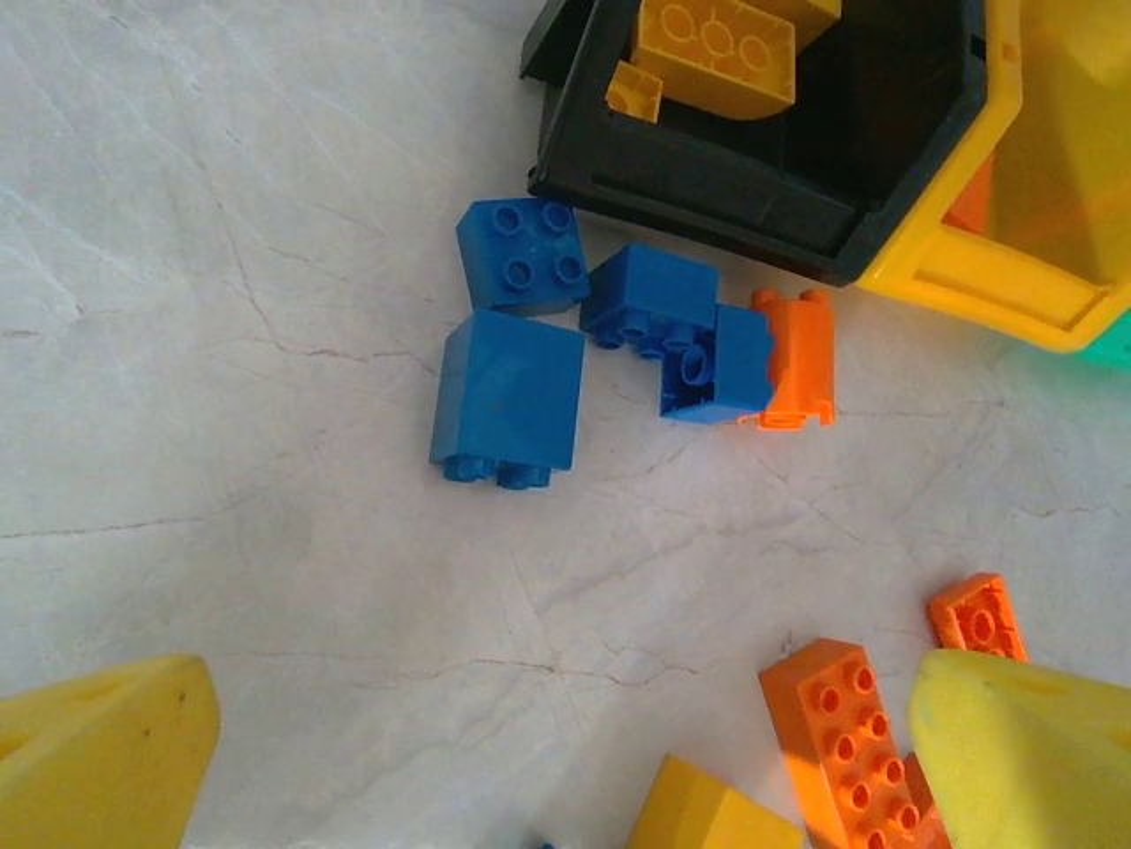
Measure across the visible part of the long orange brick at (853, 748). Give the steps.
True size ≈ 3.7 cm
Opposite edges: (789, 775), (892, 732)
Size in the image = √((892 − 789)² + (775 − 732)²) = 112 px
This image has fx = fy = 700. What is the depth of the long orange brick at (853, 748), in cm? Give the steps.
Distance from the camera = focal length × true size ÷ size in the image = 700 × 3.7 ÷ 112 = 23.1 cm
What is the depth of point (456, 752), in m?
0.194
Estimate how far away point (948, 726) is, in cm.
8.5
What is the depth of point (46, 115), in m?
0.174
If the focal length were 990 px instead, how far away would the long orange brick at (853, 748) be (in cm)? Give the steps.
Distance from the camera = focal length × true size ÷ size in the image = 990 × 3.7 ÷ 112 = 32.7 cm
